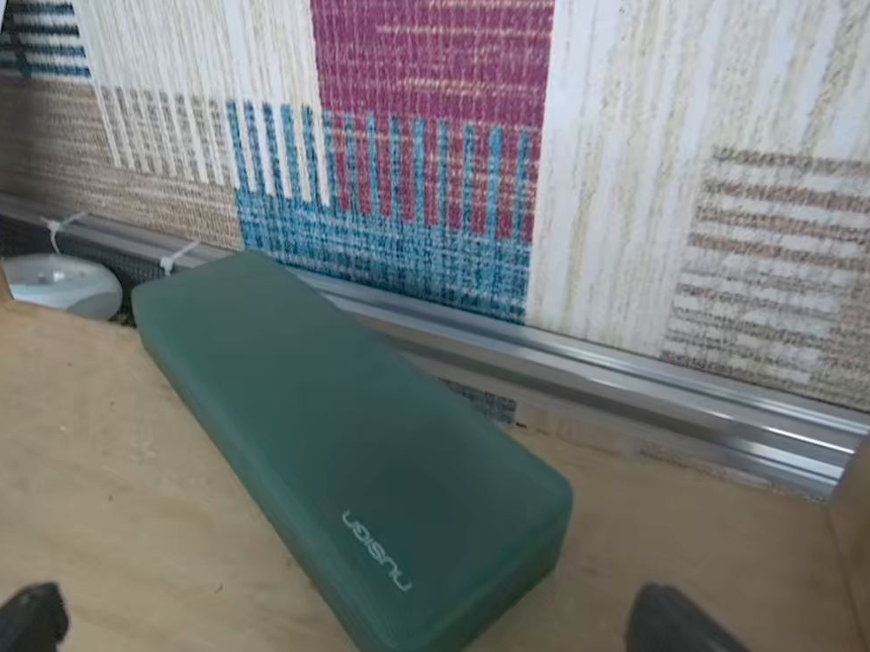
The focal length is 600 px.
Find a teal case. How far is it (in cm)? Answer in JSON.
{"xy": [419, 513], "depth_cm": 17.1}
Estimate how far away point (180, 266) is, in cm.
44.1
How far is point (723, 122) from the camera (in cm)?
26.6
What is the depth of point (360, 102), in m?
0.347
